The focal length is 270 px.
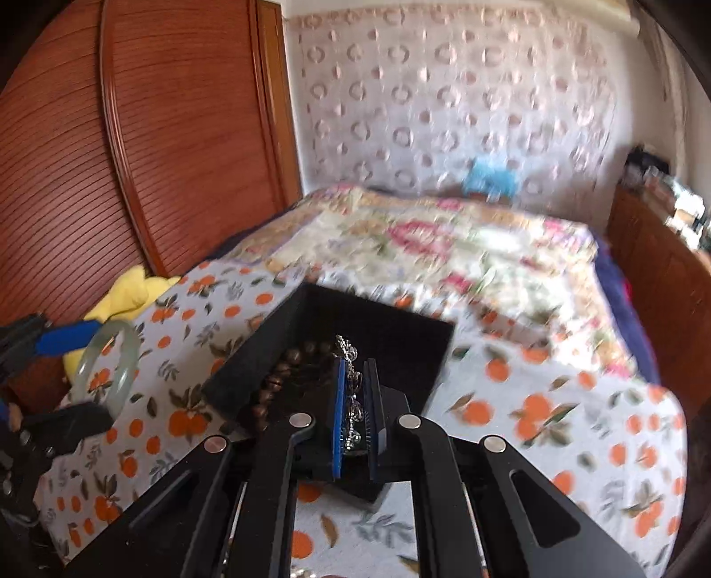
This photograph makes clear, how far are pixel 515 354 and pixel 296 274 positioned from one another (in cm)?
55.1

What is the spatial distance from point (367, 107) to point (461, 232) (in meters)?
1.292

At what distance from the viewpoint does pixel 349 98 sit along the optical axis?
157.4 cm

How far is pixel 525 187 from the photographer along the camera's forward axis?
147.7cm

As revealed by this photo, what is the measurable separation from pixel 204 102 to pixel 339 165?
1.382 meters

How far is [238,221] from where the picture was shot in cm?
104.5

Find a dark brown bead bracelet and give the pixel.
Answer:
(276, 378)

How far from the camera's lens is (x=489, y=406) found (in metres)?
0.179

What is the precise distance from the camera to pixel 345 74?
4.768 feet

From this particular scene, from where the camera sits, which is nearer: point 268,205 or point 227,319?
point 227,319

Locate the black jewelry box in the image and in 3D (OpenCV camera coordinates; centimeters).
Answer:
[400,343], at (3.4, 3.1, 19.9)

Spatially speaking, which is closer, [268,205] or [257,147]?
[257,147]

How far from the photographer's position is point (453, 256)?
85.1cm

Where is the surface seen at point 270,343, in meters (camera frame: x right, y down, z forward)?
(-0.064, 0.033, 0.202)

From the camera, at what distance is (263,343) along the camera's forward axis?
0.643ft

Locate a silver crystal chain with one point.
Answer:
[356, 409]

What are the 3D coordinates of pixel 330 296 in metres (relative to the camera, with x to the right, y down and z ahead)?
(-0.018, -0.003, 0.214)

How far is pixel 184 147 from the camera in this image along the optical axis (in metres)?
0.700

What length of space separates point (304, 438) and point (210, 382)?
0.370ft

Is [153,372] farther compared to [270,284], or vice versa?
[270,284]
